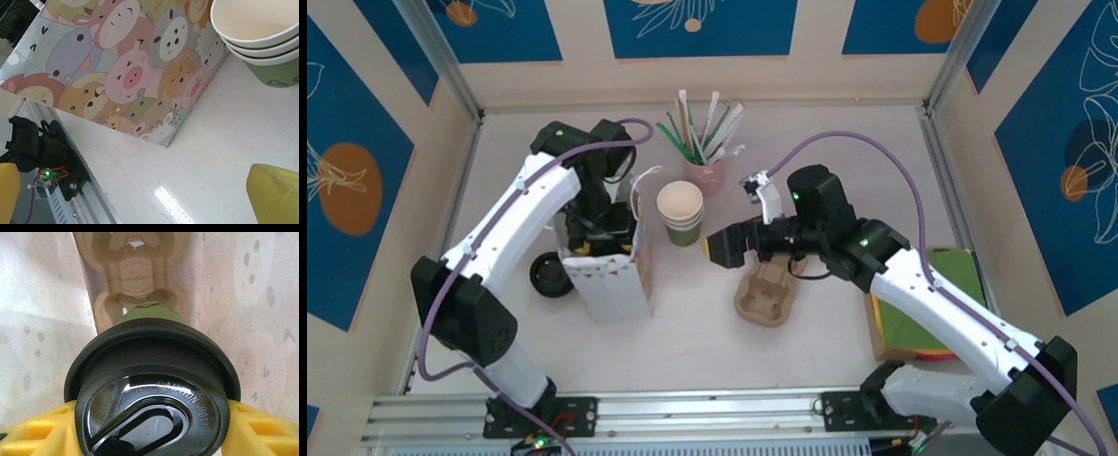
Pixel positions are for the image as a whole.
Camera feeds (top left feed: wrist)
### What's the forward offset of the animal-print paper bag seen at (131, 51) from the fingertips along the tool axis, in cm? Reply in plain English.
Roughly 15.2 centimetres.

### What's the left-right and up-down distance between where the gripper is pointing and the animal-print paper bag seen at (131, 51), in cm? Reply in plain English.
Needs 0.1 centimetres to the left and 0.6 centimetres up to point at the animal-print paper bag seen at (131, 51).

